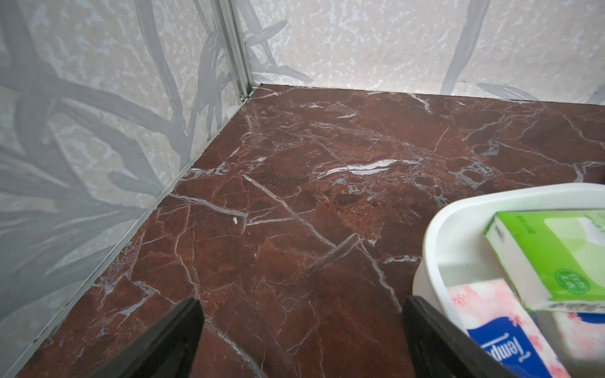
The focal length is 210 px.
Of the spot at (475, 320) and the spot at (102, 90), nearest the camera position is the spot at (475, 320).
Of the spot at (55, 105) and the spot at (511, 294), nearest the camera position is the spot at (511, 294).
Of the spot at (522, 298) and the spot at (75, 111), nearest the camera position is the spot at (522, 298).
The spot at (368, 240) sits 7.8 in from the camera.
Taking depth into account, the spot at (368, 240) and the spot at (55, 105) are 12.6 in apart.
